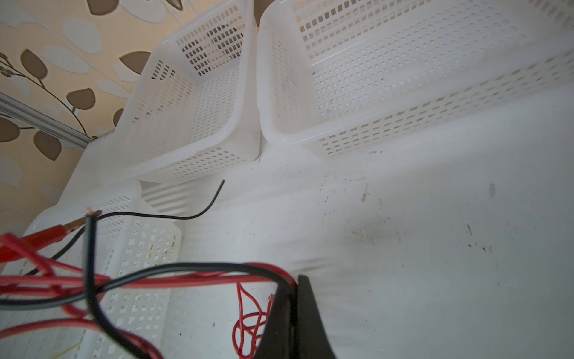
From where this photo was taken, how far away is the spot at pixel <116, 180>?
Roughly 277 mm.
Using depth, how far is the spot at pixel <448, 179> from the spot at pixel <300, 103>?
Close to 196 mm.
Estimate depth: the spot at pixel <404, 167>.
Around 234 mm.
For the spot at pixel <371, 296> and the spot at pixel <222, 322>, whose distance to the camera is larger?
The more distant is the spot at pixel <222, 322>.
Which sits further from the lens, the spot at pixel <503, 172> or the spot at pixel <300, 103>?
The spot at pixel <300, 103> is further away.
From this vantage point, how far off is the spot at pixel <448, 179>?
I'd say 211 mm.
Any idea how far the spot at pixel <404, 167> is from the spot at pixel <371, 296>?
About 135 mm.
